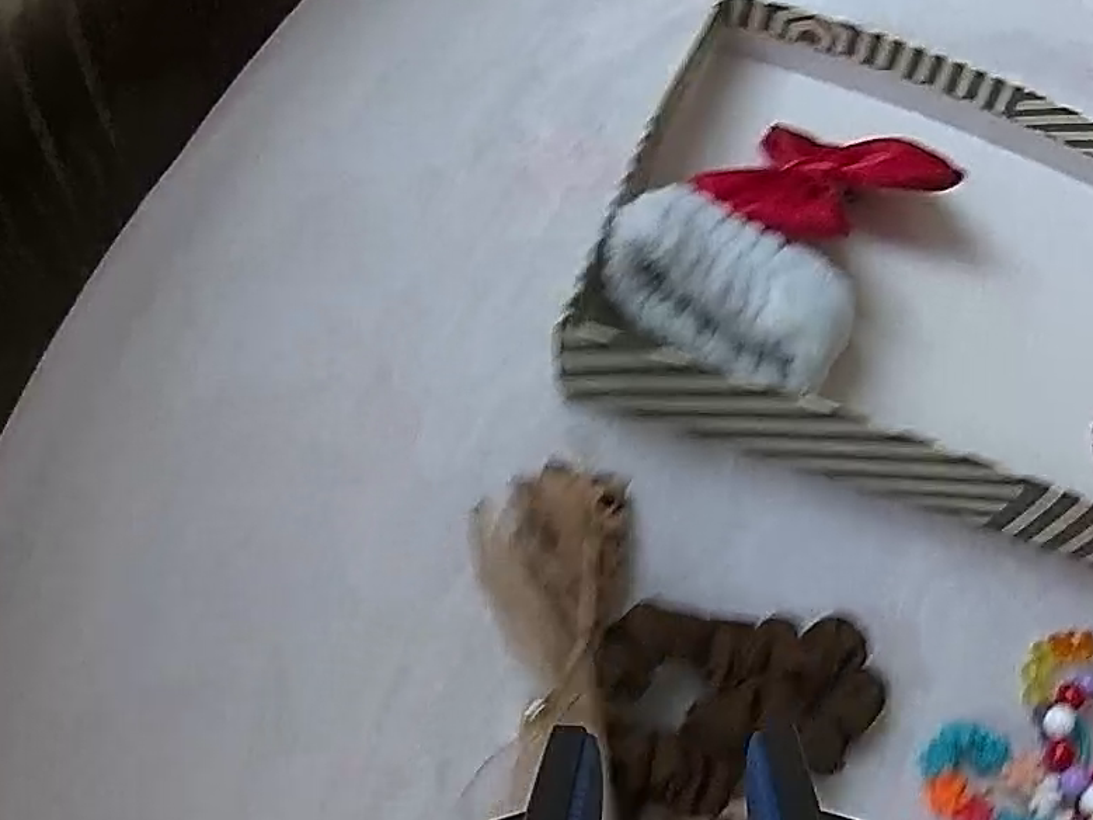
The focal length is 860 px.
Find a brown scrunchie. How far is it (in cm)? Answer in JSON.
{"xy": [679, 775], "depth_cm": 20.6}
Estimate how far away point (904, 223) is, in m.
0.334
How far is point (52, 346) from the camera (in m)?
0.248
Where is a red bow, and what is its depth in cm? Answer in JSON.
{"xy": [804, 186], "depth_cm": 29.4}
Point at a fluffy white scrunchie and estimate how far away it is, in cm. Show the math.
Location: (719, 287)
Edges: (609, 229), (839, 349)
Size in pixels = sqrt((839 - 609)^2 + (349 - 229)^2) = 259 px
Real size: about 8.0 cm
Depth = focal length * real size / size in pixels = 860 * 8.0 / 259 = 26.6 cm
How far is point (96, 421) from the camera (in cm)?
24.1
